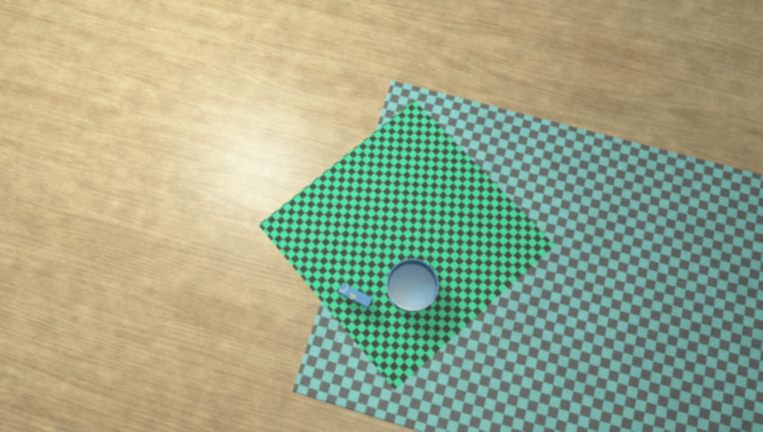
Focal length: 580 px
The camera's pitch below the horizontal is 74 degrees.
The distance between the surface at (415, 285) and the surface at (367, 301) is 10.0 cm.
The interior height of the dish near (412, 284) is 3.6 cm.
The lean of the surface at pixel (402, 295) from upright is 90 degrees.
